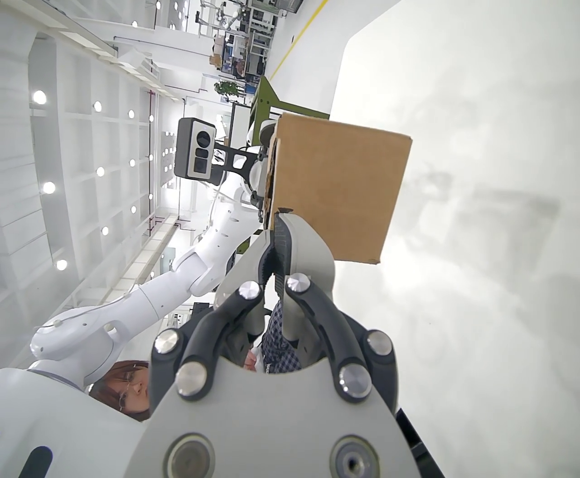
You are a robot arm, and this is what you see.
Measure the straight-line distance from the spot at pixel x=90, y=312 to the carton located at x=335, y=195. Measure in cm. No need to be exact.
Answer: About 50 cm apart.
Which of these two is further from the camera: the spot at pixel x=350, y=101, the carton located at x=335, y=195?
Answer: Probably the spot at pixel x=350, y=101.
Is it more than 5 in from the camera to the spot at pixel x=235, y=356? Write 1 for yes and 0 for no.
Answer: 0
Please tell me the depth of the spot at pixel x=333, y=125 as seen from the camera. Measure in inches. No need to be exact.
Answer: Estimated at 5 in.
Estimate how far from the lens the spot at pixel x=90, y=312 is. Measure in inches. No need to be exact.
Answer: Maybe 15 in.
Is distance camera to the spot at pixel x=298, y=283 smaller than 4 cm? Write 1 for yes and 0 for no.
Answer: 0
